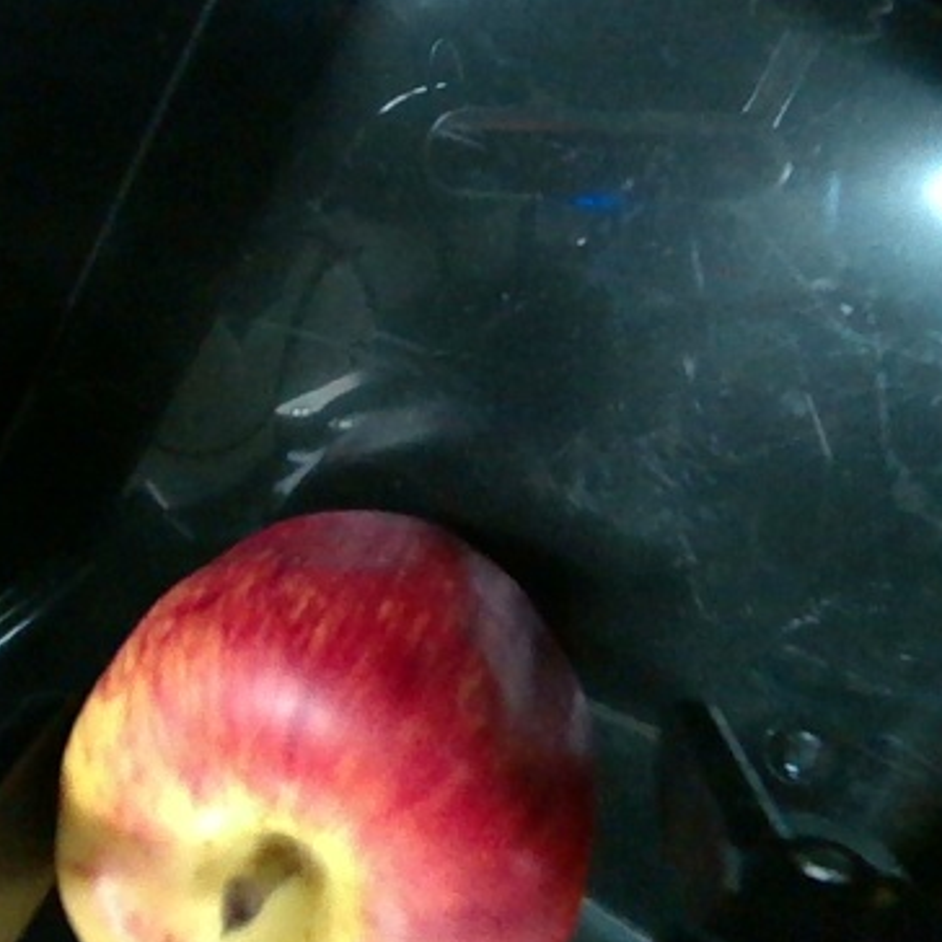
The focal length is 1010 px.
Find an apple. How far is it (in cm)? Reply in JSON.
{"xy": [327, 777], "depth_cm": 11.4}
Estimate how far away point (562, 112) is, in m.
0.155
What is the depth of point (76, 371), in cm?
18.0
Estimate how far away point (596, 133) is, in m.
0.154
